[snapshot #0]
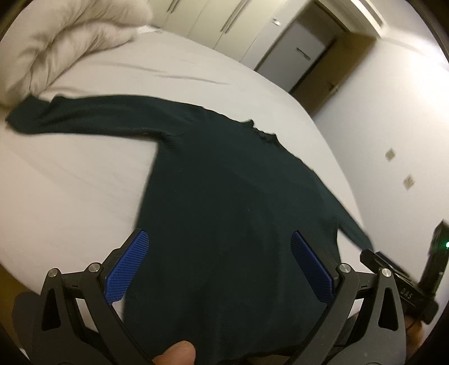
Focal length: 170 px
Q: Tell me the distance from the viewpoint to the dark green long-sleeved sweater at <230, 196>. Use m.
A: From the lens, the dark green long-sleeved sweater at <230, 196> is about 0.287 meters away.
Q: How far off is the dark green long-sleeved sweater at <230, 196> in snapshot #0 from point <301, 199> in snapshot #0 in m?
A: A string stretched from point <301, 199> in snapshot #0 to the dark green long-sleeved sweater at <230, 196> in snapshot #0 would measure 0.214 meters.
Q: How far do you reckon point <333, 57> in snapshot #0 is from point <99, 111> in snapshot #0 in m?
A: The Euclidean distance from point <333, 57> in snapshot #0 to point <99, 111> in snapshot #0 measures 3.055 meters.
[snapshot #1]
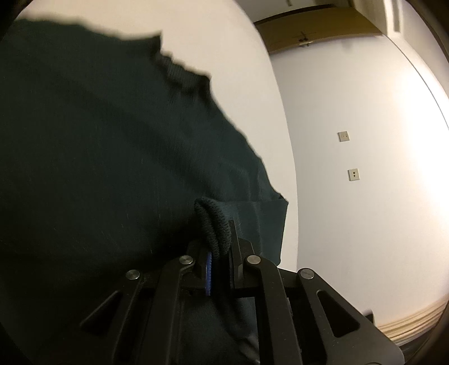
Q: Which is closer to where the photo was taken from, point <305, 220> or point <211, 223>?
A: From the camera's viewpoint, the closer of point <305, 220> and point <211, 223> is point <211, 223>.
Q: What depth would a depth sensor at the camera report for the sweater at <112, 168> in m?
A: From where the picture was taken, the sweater at <112, 168> is about 0.107 meters away.
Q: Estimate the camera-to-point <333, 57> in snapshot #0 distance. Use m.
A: Point <333, 57> in snapshot #0 lies at roughly 1.721 meters from the camera.
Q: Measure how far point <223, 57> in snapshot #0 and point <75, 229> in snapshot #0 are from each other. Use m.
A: The distance separating point <223, 57> in snapshot #0 and point <75, 229> in snapshot #0 is roughly 1.448 meters.
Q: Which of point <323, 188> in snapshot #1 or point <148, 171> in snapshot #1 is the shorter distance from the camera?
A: In the depth comparison of point <323, 188> in snapshot #1 and point <148, 171> in snapshot #1, the closer one is point <148, 171> in snapshot #1.
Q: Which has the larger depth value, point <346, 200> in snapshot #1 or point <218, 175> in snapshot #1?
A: Comparing point <346, 200> in snapshot #1 with point <218, 175> in snapshot #1, the object at greater depth is point <346, 200> in snapshot #1.
